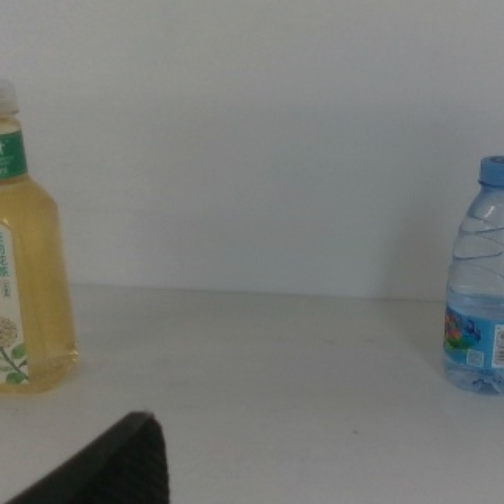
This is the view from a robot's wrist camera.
<question>Does the yellow tea bottle at 2,239 appear on the left or right relative to the tool tip? Tell me briefly.</question>
<answer>Left, I think.</answer>
<question>Would the gripper still be short of the yellow tea bottle at 2,239 after advancing 31 in in the direction it points? Write 1 for yes and 0 for no.</question>
<answer>0</answer>
